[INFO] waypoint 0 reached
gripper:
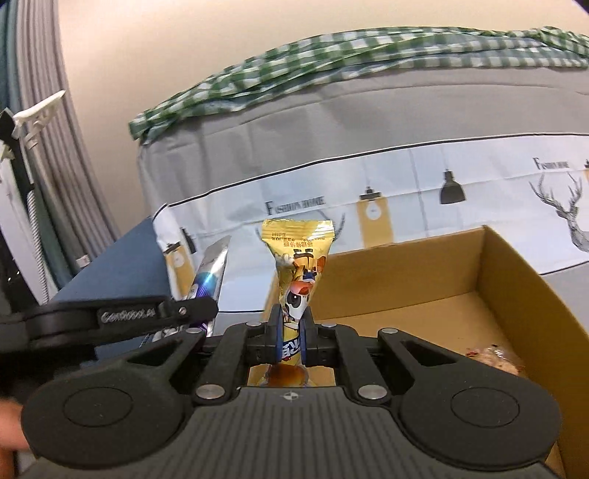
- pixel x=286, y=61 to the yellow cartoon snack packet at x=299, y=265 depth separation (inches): 14.3
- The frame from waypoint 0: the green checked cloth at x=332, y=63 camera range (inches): 18.4
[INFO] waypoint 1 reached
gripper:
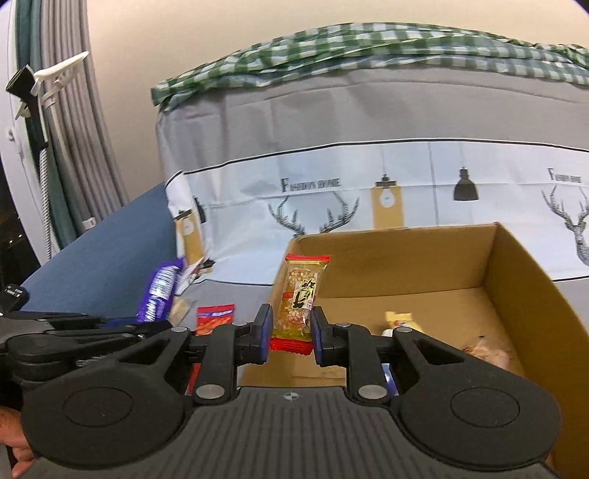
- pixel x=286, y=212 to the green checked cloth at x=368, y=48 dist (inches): 15.8
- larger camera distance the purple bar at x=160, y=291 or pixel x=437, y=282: pixel x=437, y=282
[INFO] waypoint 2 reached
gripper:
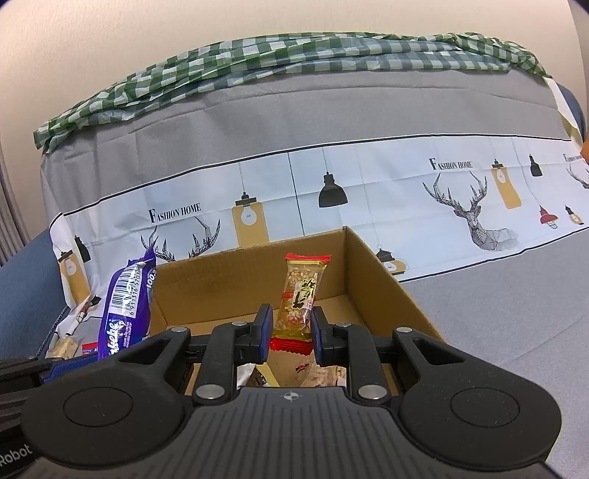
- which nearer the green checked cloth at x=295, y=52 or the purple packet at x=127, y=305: purple packet
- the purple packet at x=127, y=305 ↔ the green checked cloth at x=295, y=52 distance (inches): 22.7
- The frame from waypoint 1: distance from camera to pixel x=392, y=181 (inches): 20.0
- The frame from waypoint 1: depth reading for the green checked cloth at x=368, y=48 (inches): 17.2
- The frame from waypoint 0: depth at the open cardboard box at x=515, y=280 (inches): 9.2
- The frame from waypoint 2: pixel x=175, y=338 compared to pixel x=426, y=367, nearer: pixel x=426, y=367
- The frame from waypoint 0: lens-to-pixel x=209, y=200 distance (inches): 23.5
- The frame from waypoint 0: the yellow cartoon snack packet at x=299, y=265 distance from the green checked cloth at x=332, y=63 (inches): 20.4
